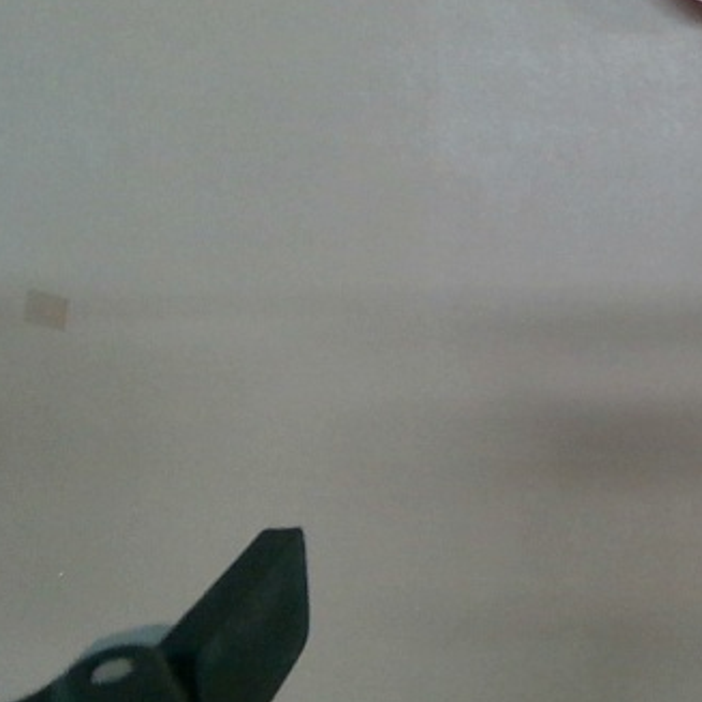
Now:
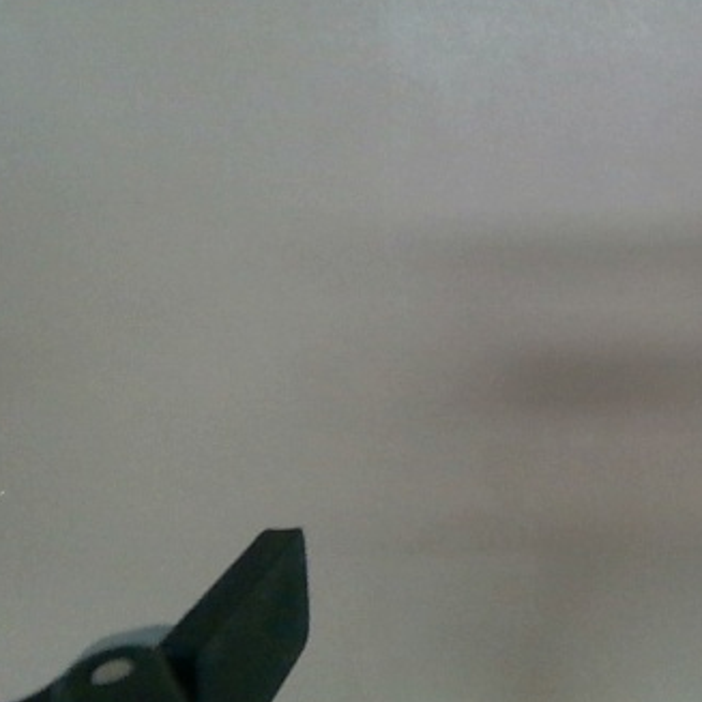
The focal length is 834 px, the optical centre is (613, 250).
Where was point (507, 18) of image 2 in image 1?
[549, 118]
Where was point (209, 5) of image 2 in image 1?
[273, 110]
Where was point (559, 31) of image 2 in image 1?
[597, 130]
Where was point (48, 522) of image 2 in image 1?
[102, 604]
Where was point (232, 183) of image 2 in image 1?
[289, 275]
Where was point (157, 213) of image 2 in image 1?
[218, 304]
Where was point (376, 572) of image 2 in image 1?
[417, 659]
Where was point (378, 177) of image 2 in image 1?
[426, 269]
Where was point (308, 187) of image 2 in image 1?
[359, 279]
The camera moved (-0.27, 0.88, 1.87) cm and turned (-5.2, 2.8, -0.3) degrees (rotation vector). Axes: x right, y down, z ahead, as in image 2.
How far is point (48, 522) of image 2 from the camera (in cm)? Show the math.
Same point in image 1: (102, 604)
Lens distortion: too large to triangulate
Estimated depth ~ 58.0 cm
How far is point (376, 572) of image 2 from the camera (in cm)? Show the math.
Same point in image 1: (417, 659)
Lens distortion: small
Without the rotation = (417, 659) rotated by (5.2, -2.8, 0.3) degrees = (380, 572)
Shift in x = 380 - 376 = 4 px, too small to triangulate
Estimated depth ~ 59.1 cm
